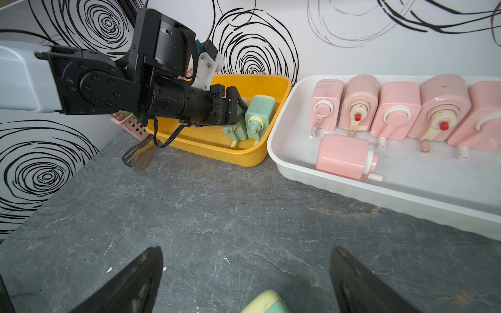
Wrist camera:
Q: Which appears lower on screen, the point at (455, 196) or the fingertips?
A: the fingertips
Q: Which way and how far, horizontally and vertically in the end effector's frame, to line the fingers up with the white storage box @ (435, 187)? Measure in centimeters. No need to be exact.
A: 29 to the right, 7 down
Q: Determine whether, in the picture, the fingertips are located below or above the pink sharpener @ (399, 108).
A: below
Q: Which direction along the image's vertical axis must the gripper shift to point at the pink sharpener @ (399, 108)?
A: up
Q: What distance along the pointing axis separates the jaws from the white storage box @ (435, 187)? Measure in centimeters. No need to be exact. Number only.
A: 16
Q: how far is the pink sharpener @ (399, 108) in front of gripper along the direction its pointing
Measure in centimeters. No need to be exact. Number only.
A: 22
